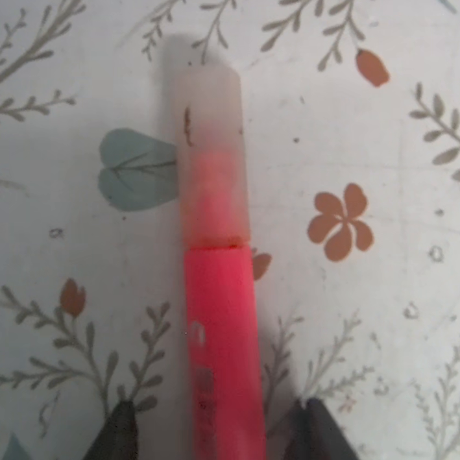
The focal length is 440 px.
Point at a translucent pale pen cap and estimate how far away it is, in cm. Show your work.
Pixel: (205, 87)
Opposite edges: (204, 66), (216, 247)
Apparent size = √((216 - 204)² + (247 - 66)²) = 181 px
True size ≈ 4.1 cm
Distance = focal length × true size / apparent size = 440 × 4.1 / 181 = 10.0 cm
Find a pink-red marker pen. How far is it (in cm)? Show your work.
Pixel: (223, 336)
Opposite edges: (187, 318), (255, 314)
Apparent size = √((255 - 187)² + (318 - 314)²) = 68 px
True size ≈ 1.4 cm
Distance = focal length × true size / apparent size = 440 × 1.4 / 68 = 9.1 cm
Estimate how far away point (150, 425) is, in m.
0.099
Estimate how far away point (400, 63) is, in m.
0.109
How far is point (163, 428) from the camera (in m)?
0.099
